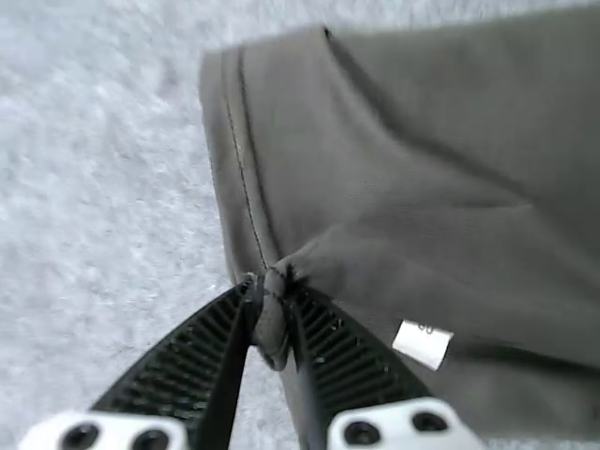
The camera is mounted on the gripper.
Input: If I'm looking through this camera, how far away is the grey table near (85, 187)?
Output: Along the camera's viewing axis, the grey table near (85, 187) is 8.6 in out.
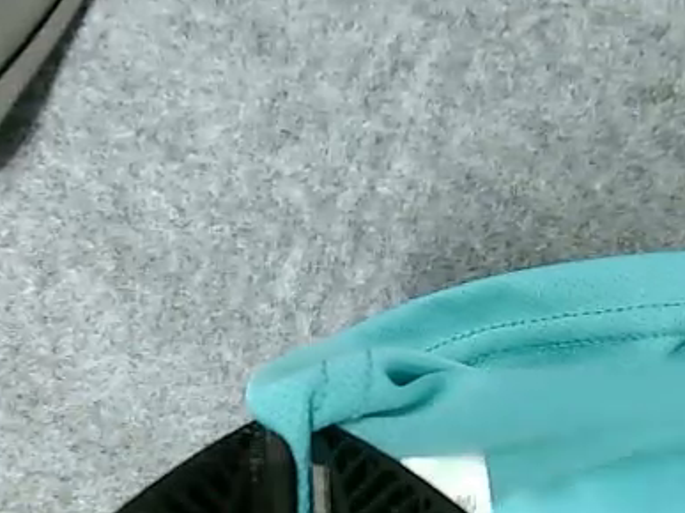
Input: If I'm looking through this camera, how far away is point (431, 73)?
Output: Along the camera's viewing axis, point (431, 73) is 7.3 in out.
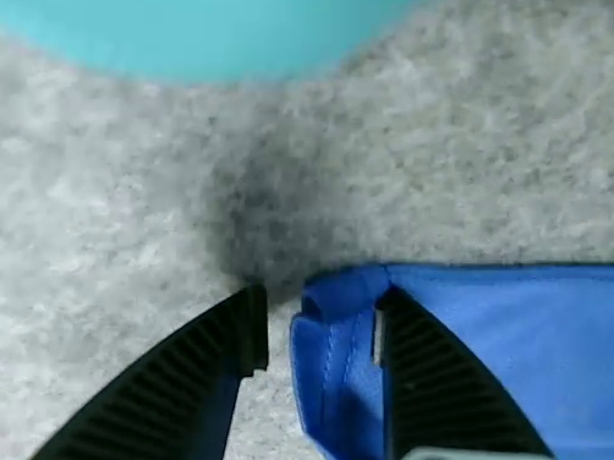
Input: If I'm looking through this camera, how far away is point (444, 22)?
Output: Along the camera's viewing axis, point (444, 22) is 3.2 in out.
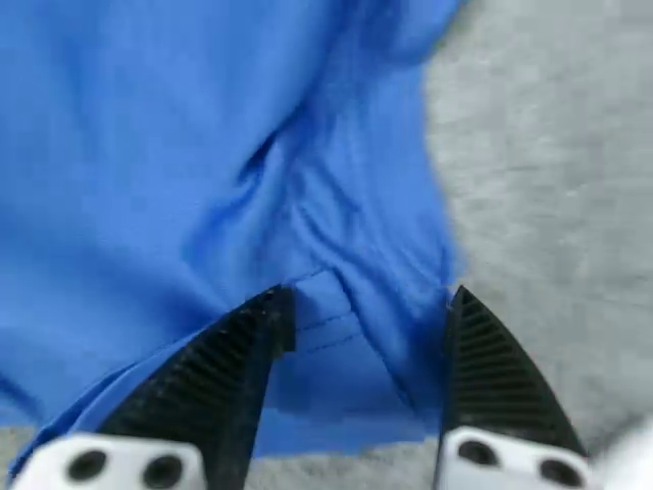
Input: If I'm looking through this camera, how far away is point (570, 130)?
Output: Along the camera's viewing axis, point (570, 130) is 5.2 in out.
